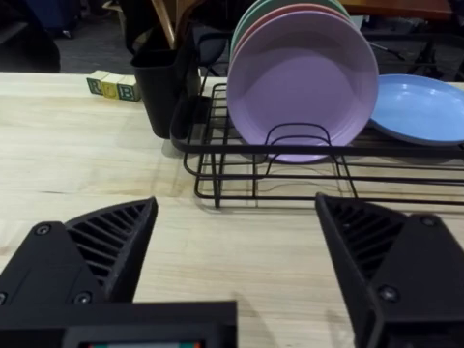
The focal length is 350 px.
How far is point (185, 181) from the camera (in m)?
0.431
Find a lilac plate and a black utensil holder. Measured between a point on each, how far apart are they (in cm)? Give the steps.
Lilac plate: pixel (303, 71), depth: about 42.1 cm
Black utensil holder: pixel (167, 77), depth: about 38.2 cm
Gap across the image: about 15.5 cm
Depth gap = 42.1 - 38.2 = 3.9 cm
Total distance = sqrt(gap across the image^2 + depth gap^2) = sqrt(15.5^2 + 3.9^2) = 16.0 cm
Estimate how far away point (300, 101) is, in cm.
43.2
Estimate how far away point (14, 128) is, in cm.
52.4
